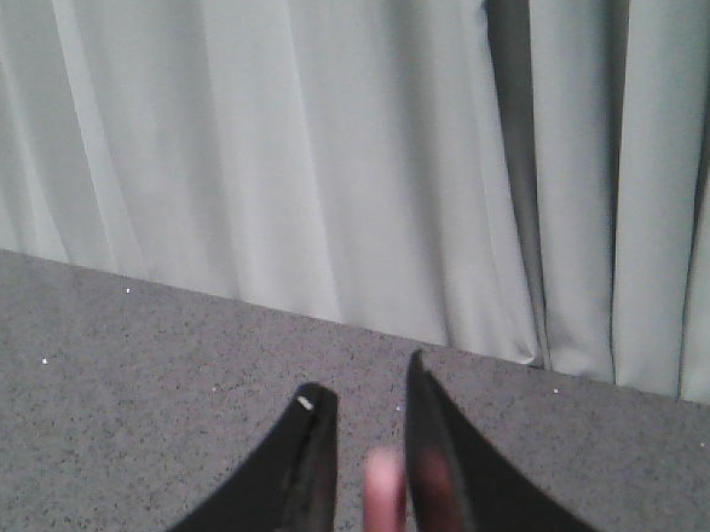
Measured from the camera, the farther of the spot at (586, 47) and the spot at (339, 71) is the spot at (339, 71).
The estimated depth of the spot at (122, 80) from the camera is 61.2 cm.
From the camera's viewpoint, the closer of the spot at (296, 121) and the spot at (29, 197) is the spot at (296, 121).
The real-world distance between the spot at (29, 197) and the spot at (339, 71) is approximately 50.2 cm.
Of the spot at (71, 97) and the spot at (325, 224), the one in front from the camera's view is the spot at (325, 224).
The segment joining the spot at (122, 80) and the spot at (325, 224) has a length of 26.0 cm.
